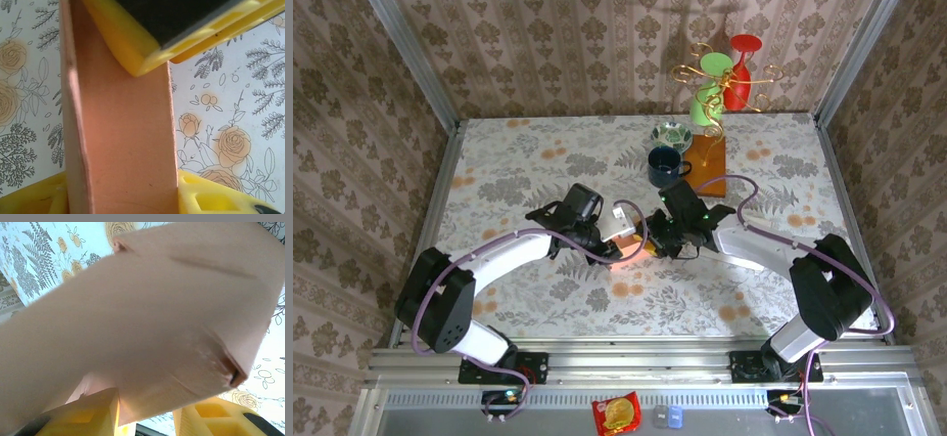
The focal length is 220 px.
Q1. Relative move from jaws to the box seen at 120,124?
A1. Left 0.2 cm / up 3.5 cm / back 1.0 cm

